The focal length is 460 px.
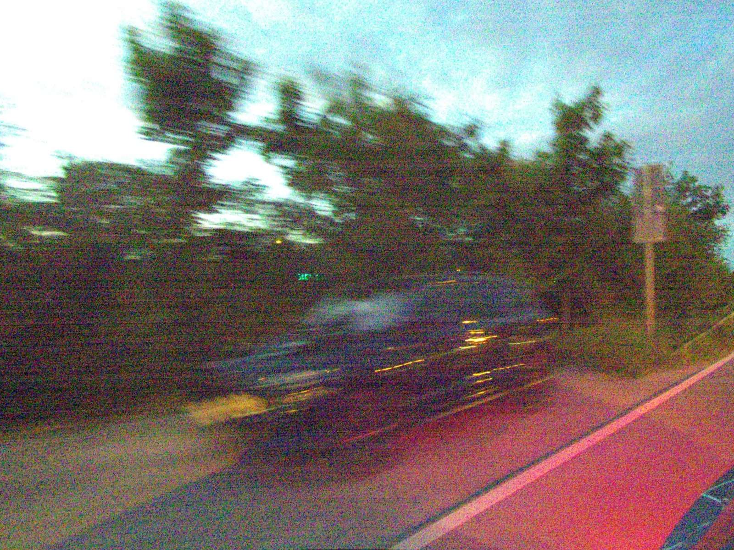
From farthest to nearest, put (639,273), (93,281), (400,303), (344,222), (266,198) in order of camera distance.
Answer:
(639,273) → (266,198) → (344,222) → (93,281) → (400,303)

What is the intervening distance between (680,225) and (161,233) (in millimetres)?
18984

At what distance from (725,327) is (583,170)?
5312 mm

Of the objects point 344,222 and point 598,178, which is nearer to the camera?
point 344,222

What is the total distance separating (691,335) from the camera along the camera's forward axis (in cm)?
945

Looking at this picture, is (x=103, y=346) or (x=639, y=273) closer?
(x=103, y=346)

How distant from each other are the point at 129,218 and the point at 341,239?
3.80 metres

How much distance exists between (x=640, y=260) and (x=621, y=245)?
94cm

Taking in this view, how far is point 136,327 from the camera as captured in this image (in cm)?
658

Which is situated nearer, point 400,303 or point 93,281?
point 400,303

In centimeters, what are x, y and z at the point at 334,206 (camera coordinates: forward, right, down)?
(850, -62, -124)

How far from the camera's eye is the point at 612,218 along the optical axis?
15112 mm

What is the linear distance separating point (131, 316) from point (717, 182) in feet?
80.7

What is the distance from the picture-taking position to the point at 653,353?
8.20 meters

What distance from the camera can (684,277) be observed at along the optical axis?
18227 mm

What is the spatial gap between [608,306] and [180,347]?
529 inches

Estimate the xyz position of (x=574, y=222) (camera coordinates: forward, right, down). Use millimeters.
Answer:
(14451, 6436, -1576)

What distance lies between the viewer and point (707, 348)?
937 centimetres

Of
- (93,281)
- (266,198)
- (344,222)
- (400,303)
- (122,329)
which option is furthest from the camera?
(266,198)

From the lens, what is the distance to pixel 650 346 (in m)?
8.28

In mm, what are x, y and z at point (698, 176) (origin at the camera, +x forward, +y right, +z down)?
(21782, 15411, -4447)

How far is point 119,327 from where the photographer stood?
6.73 metres

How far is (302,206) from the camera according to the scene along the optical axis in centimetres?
949
